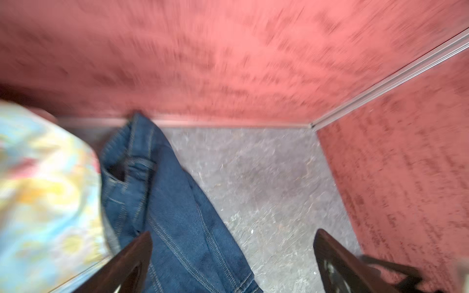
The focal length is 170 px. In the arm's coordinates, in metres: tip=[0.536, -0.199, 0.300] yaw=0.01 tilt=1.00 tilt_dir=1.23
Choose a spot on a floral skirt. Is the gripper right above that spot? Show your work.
Floral skirt: at (38, 190)
Where the gripper would land: (165, 235)
Gap right in the picture ≈ -0.167 m
Gap up in the picture ≈ 0.052 m
Picture right, in the arm's axes = (cos(yaw), sin(yaw)) = (cos(0.01), sin(0.01)) = (1.000, 0.010)
Picture up, in the arm's axes = (-sin(yaw), cos(yaw)) = (-0.010, 1.000)
Move = gap right × picture right + gap up × picture up = -0.167 × (1.000, 0.010) + 0.052 × (-0.010, 1.000) = (-0.168, 0.050) m
Target = tip + move = (0.536, -0.199) + (-0.168, 0.050) = (0.368, -0.149) m
Length of the move = √((-0.168)² + 0.050²) = 0.175 m
Lined up (within 0.02 m)? 0.175 ≥ 0.02, so no
